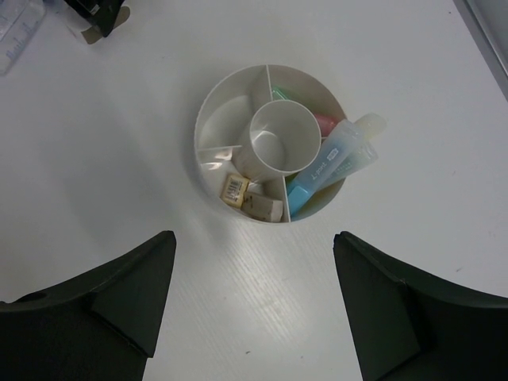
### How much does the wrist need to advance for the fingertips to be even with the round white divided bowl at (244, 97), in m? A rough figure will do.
0.22 meters

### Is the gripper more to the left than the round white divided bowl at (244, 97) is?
No

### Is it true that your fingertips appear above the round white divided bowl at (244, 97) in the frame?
No

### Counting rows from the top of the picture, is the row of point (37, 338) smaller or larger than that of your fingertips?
Larger

